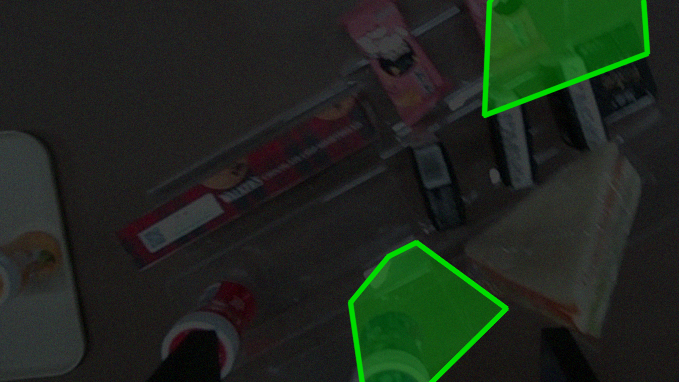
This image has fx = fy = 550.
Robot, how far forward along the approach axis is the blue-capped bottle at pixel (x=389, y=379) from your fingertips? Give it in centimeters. 19.3 cm
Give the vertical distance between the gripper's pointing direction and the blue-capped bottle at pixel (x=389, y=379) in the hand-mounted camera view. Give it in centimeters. down 12.8 cm
